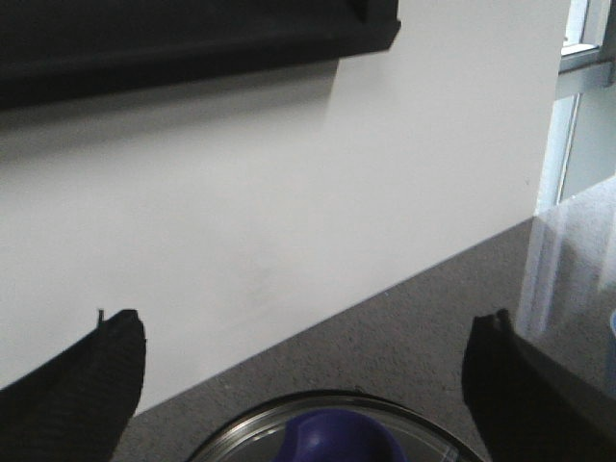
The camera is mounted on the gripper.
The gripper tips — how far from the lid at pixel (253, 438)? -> 16.6 centimetres
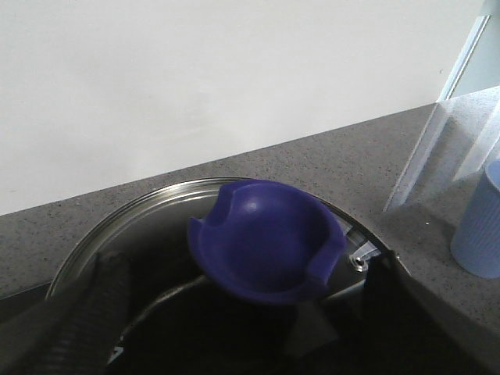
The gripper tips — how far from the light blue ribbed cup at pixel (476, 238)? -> 35.7 centimetres
